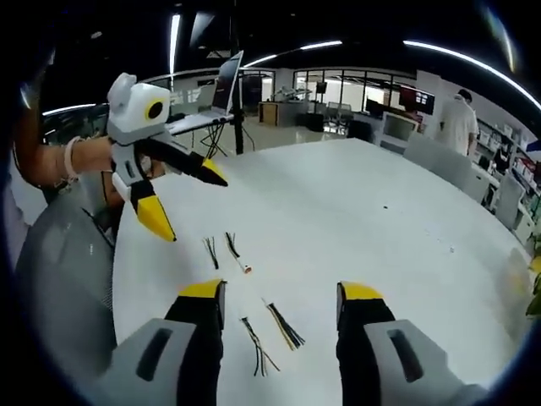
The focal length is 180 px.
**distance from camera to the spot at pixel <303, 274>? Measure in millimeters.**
242 millimeters or so.

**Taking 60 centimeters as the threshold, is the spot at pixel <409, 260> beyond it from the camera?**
no

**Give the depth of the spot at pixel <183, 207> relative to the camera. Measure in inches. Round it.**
Estimated at 14 inches.

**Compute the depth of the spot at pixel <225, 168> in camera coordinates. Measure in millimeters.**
Depth: 533 millimeters.

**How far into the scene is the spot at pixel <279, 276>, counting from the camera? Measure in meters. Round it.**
Its depth is about 0.24 meters.

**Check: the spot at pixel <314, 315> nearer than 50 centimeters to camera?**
yes

